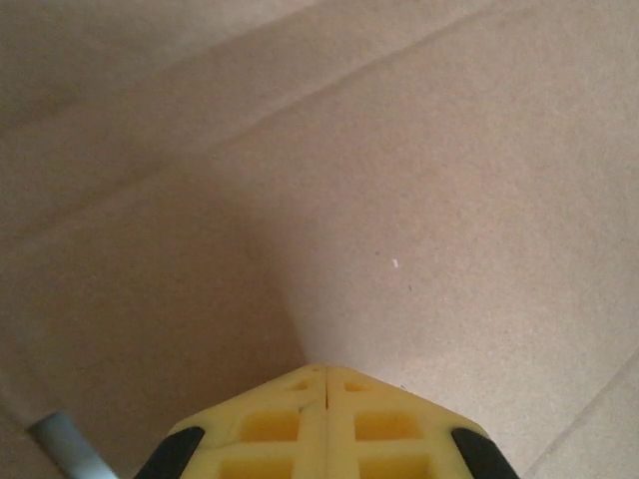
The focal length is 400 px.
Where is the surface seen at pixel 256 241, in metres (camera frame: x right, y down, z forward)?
(-0.016, 0.000, 0.102)

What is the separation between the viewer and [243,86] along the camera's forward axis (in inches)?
3.95

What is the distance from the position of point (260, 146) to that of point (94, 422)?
0.250ft

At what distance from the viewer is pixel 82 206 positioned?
3.45 inches

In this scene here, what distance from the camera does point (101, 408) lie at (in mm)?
90

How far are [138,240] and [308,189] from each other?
4.4 cm

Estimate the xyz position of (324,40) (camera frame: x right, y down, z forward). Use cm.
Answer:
(0.2, -5.6, 10.8)

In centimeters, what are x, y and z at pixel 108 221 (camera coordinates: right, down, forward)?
(-4.8, -0.5, 9.0)

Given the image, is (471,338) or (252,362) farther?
(471,338)

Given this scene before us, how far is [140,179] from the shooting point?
9.2cm

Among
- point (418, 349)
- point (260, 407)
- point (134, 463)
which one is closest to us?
point (260, 407)

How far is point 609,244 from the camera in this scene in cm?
15.3

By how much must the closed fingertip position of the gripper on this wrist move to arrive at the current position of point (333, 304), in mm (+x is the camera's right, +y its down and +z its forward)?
(3, -17, 17)

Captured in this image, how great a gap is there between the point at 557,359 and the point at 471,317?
0.045 metres

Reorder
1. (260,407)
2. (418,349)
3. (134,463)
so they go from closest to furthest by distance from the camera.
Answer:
1. (260,407)
2. (134,463)
3. (418,349)

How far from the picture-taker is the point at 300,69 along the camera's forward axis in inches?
4.16

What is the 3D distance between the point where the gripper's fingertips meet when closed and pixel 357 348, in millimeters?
22

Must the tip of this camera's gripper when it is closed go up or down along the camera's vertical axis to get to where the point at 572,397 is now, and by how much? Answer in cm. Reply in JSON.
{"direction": "down", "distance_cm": 2.4}

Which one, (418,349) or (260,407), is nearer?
(260,407)

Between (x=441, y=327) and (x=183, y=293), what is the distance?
0.078 meters

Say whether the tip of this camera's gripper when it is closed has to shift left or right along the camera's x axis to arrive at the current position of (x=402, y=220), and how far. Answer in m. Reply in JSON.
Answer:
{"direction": "right", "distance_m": 0.024}

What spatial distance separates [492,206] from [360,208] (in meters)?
0.049

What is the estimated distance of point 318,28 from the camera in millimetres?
107

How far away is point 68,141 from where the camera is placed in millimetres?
86

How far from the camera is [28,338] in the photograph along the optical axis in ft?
0.276

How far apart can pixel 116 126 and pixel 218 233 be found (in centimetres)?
3.4
